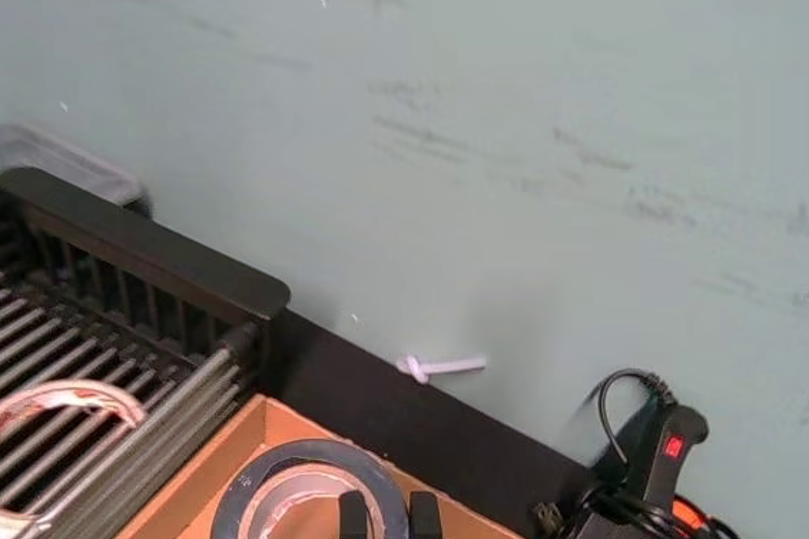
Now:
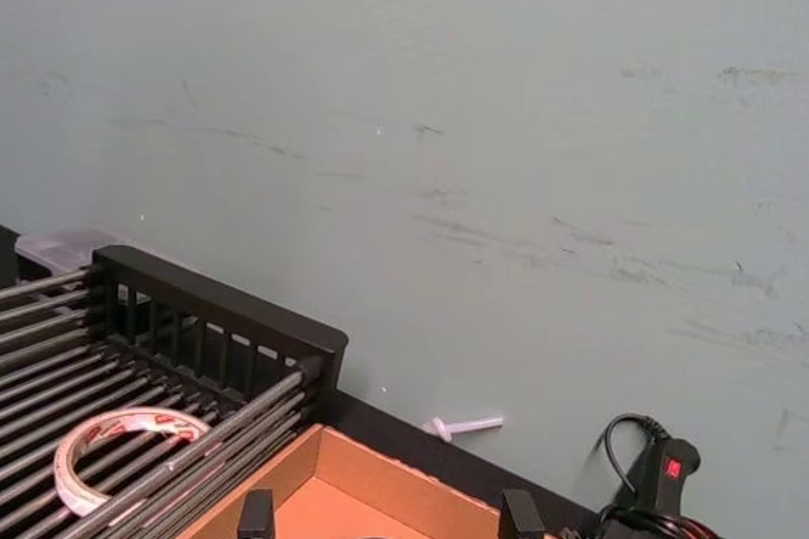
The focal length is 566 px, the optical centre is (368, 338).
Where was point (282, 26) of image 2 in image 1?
out of view
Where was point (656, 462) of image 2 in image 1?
[655, 433]
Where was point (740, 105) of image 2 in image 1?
out of view
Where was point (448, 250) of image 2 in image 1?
[417, 166]
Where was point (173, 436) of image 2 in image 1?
[100, 410]
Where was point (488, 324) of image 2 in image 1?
[467, 259]
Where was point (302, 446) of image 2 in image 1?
[242, 425]
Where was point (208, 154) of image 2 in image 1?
[113, 26]
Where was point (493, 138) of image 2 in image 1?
[471, 11]
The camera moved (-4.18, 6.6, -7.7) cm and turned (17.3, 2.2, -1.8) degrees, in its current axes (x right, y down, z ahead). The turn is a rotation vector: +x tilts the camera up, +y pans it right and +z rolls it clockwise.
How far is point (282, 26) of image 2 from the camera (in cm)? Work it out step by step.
Same point in image 1: out of view, so can't triangulate
Estimated depth ≈ 42.0 cm
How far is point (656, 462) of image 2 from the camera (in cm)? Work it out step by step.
Same point in image 1: (655, 433)
Lens distortion: small
Without the rotation = (655, 433) rotated by (-17.3, -2.2, 1.8) degrees = (651, 630)
Parallax in y = 630 − 462 = 168 px
Pixels from centre = 630 − 338 = 292 px
Depth = (focal length × move down − pixels from centre × move ahead) / parallax = (566 × 6.6 − 292 × (-7.7)) / 168 = (3735.6 − (-2248.4)) / 168 = 5984 / 168 = 35.6 cm
